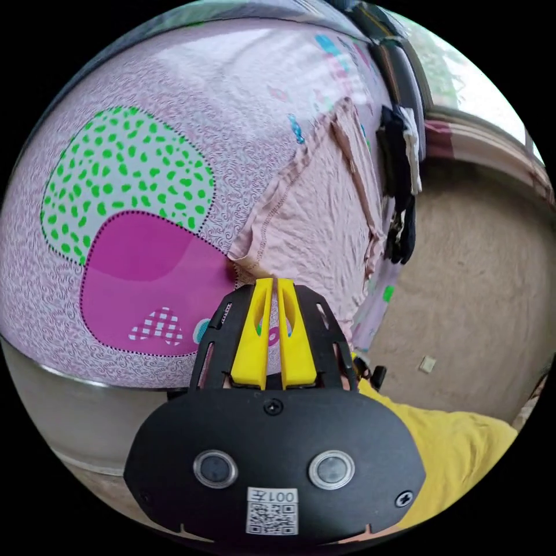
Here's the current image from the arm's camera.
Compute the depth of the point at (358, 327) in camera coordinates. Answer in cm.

about 78.7 centimeters

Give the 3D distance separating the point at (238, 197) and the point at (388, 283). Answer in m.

about 1.246 meters

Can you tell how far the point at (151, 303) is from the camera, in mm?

about 108 millimeters

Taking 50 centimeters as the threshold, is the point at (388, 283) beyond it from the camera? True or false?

true

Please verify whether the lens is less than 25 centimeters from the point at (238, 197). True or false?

true

